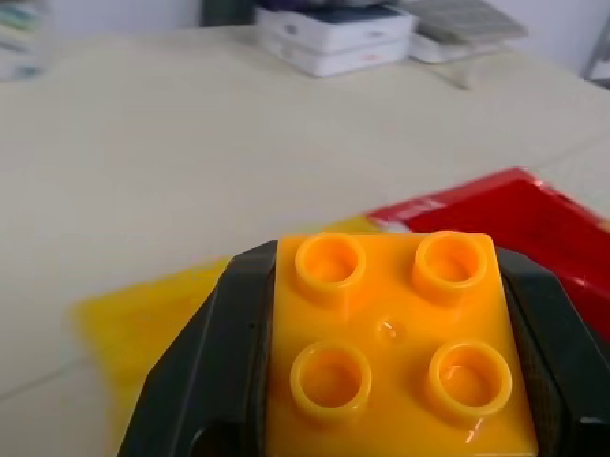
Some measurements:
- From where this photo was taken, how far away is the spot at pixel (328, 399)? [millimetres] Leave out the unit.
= 68
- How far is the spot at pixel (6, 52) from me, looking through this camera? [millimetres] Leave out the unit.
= 418
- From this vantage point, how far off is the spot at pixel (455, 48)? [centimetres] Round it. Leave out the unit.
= 65
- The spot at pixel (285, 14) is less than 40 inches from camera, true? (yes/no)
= Yes
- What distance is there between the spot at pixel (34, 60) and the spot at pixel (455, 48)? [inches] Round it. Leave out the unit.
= 18
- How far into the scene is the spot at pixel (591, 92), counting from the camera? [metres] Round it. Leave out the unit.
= 0.73
